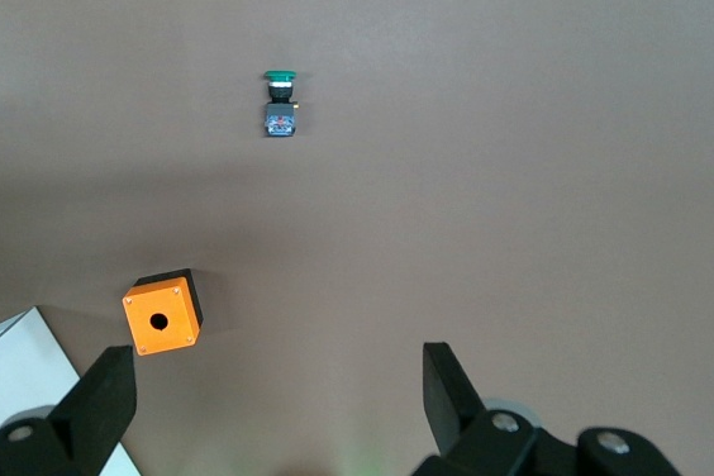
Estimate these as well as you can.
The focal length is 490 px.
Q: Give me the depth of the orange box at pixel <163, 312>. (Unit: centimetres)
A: 59.1 cm
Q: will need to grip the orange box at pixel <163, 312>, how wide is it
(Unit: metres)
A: 0.085 m
